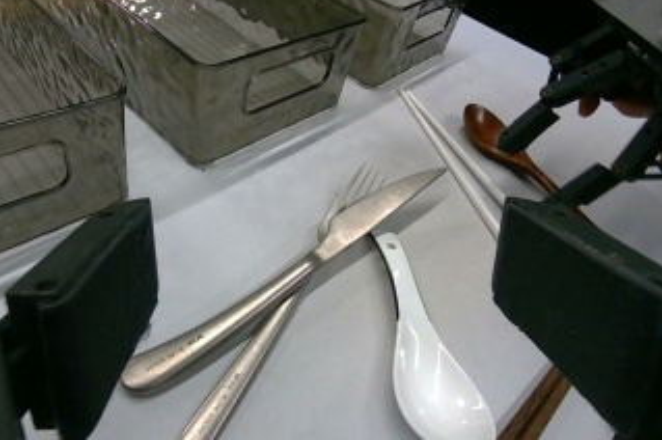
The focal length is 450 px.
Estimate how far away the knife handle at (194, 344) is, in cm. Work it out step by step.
Real size ≈ 10.2 cm
Endpoints: (124, 386), (308, 277)
Size in pixels = √((308 - 124)² + (386 - 277)²) = 214 px
Distance from the camera = focal length · real size / size in pixels = 450 · 10.2 / 214 = 21.4 cm
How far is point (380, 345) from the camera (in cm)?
23.2
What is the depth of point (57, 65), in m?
0.277
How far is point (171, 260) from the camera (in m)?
0.245
